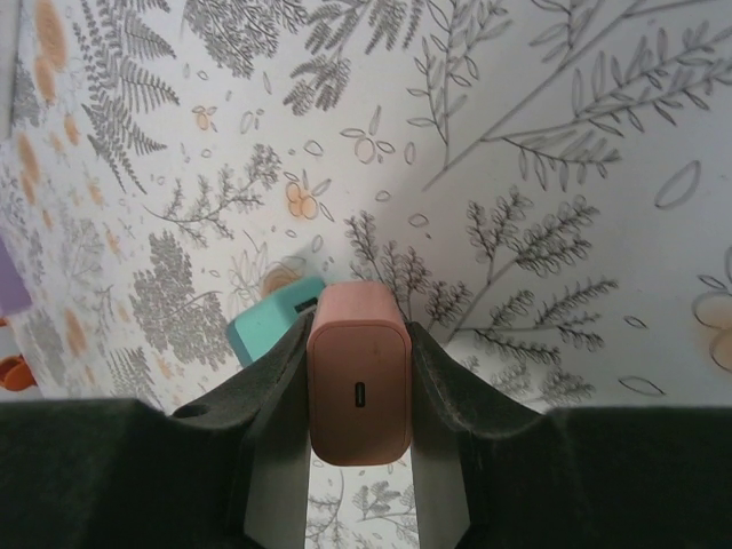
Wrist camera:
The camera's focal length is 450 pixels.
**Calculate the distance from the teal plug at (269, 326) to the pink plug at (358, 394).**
6.5 centimeters

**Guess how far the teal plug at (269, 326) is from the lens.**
17.0 centimeters

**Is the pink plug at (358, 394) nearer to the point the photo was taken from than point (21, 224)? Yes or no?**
yes

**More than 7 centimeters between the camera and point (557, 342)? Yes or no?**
yes

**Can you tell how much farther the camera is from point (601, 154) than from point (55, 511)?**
7.5 centimeters

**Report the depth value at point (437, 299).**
14.8 centimeters

